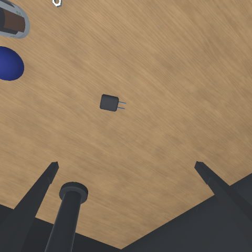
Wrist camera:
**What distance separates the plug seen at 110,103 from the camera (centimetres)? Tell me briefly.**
27.8cm from the camera.

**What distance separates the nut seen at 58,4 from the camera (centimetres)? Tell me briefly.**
20.9cm from the camera.

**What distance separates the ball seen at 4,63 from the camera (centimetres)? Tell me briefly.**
19.8cm from the camera.

